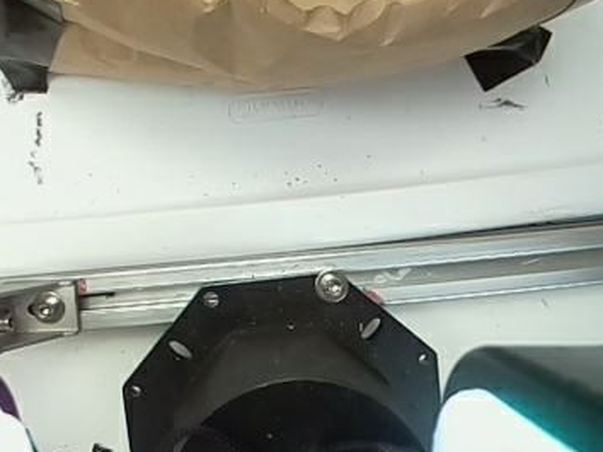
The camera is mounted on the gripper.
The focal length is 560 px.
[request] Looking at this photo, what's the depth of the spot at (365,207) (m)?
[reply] 0.278 metres, roughly.
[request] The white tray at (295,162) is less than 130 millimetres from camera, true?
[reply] no
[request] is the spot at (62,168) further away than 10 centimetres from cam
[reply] yes
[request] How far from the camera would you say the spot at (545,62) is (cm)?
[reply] It's roughly 28.7 centimetres from the lens.
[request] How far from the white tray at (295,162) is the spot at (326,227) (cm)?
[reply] Close to 3.5 centimetres.
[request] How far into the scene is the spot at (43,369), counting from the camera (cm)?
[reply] 27.1 centimetres, roughly.
